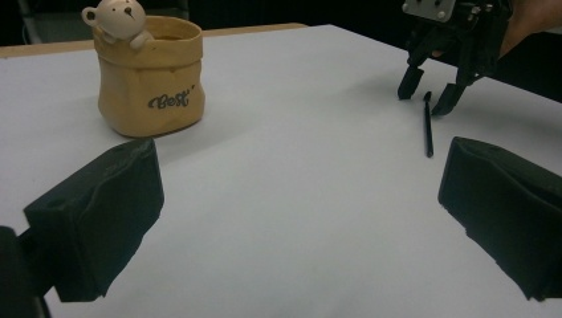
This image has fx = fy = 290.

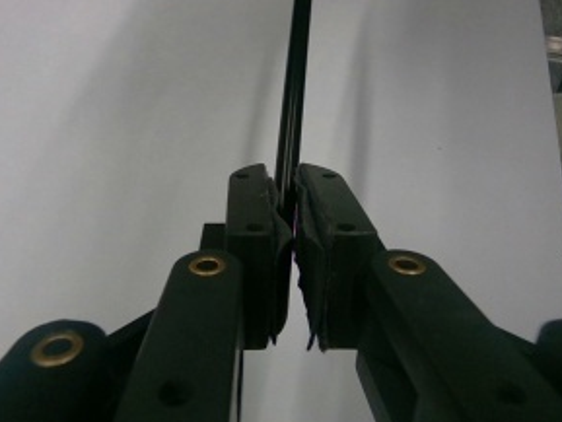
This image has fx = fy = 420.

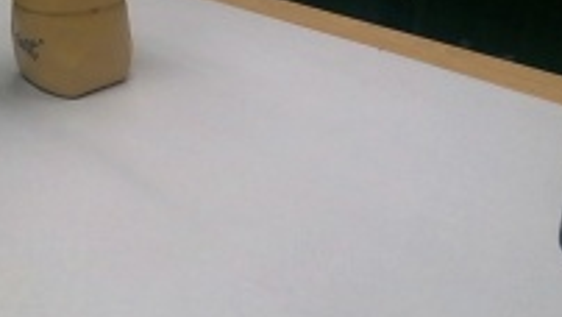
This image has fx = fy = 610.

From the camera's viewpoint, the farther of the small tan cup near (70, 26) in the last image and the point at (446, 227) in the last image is the small tan cup near (70, 26) in the last image.
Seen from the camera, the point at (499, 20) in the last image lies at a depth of 201.8 cm.
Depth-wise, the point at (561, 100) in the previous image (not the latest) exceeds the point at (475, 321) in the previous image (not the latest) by 24.2 cm.
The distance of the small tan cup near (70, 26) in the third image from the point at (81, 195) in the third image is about 12.2 cm.
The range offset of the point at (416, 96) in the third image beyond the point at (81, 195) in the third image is 11.7 cm.
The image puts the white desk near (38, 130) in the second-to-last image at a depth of 17.9 cm.
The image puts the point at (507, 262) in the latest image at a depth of 26.9 cm.
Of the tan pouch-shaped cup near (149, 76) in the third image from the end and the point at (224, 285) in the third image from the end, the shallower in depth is the point at (224, 285) in the third image from the end.
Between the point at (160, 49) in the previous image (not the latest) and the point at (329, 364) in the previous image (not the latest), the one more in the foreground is the point at (329, 364) in the previous image (not the latest).
